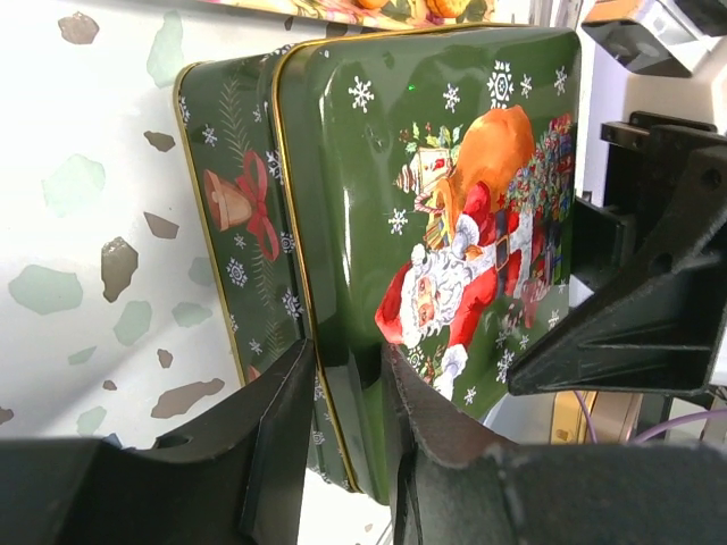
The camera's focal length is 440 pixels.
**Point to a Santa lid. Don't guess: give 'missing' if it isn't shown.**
<454, 227>

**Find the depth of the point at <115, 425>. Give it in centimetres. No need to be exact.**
15 cm

